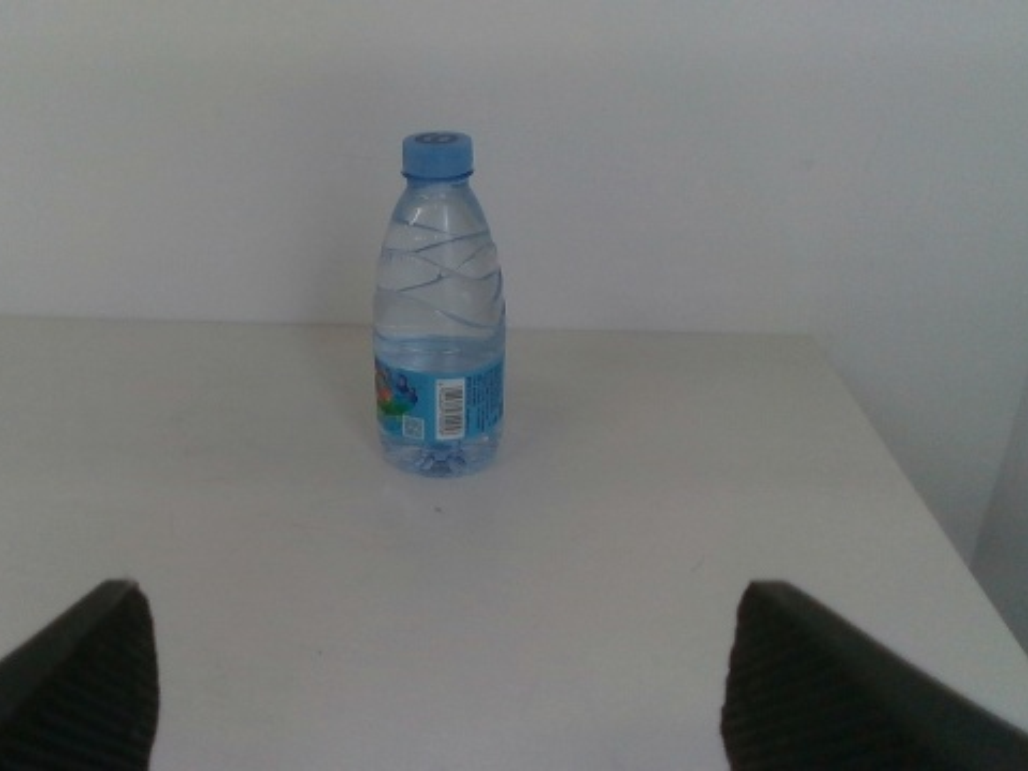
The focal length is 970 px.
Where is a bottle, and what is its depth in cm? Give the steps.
Position in the image: (435, 298)
Opposite edges: (439, 133), (439, 476)
Size in the image = 476 - 133 = 343 px
Physical size ≈ 16.8 cm
Distance = focal length × physical size / size in the image = 970 × 16.8 / 343 = 47.5 cm
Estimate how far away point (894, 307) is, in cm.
63.1
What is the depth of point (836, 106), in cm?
57.6
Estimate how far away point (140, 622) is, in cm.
10.9
